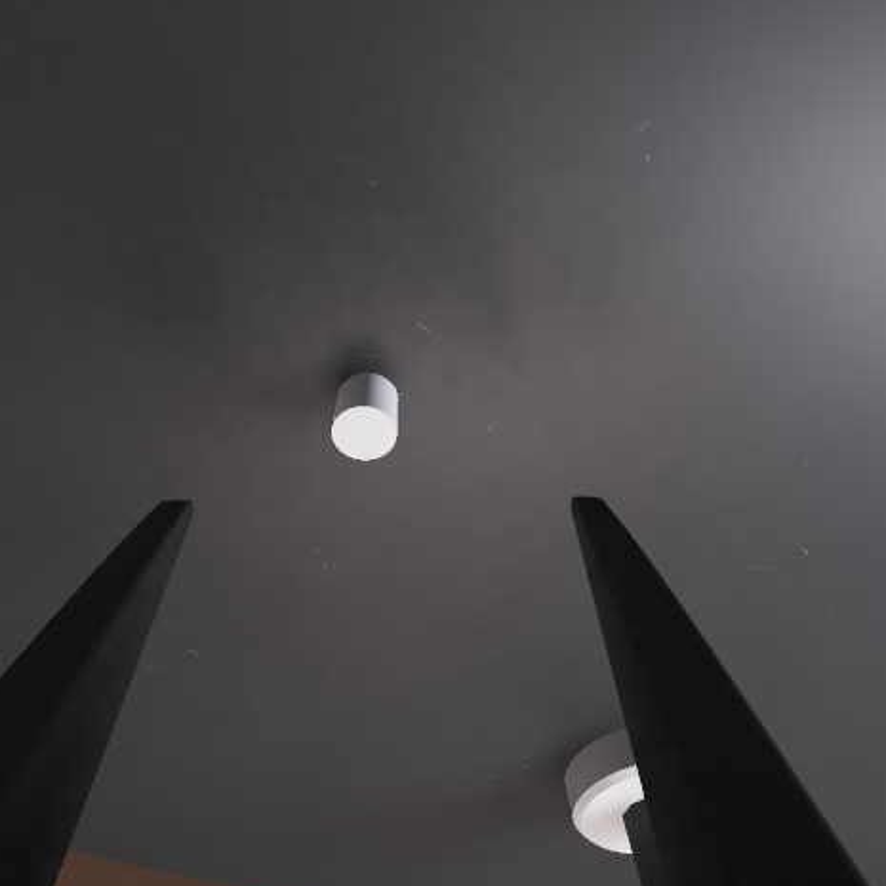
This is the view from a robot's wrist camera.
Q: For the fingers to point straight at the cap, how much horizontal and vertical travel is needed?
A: 0.006 m to the left, 0.007 m up
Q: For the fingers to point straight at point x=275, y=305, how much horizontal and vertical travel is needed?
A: 0.033 m to the left, 0.033 m up
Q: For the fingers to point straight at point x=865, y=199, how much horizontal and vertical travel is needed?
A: 0.135 m to the right, 0.063 m up
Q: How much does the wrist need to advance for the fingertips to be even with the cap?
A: About 0.029 m
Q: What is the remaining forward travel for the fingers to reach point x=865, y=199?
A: About 0.054 m
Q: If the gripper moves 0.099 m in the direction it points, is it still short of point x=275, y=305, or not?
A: No
